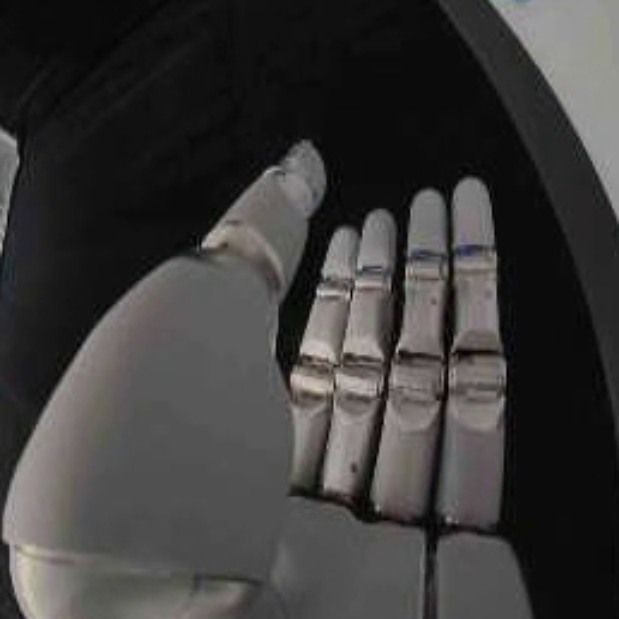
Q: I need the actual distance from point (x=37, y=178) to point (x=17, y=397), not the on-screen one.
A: 82.1 centimeters
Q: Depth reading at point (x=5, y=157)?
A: 114.8 centimeters
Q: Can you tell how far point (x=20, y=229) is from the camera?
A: 105.7 centimeters
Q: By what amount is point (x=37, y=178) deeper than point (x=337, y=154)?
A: 43.8 centimeters
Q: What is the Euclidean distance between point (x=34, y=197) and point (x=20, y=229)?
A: 13.6 centimeters
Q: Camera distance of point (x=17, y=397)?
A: 84.0 centimeters
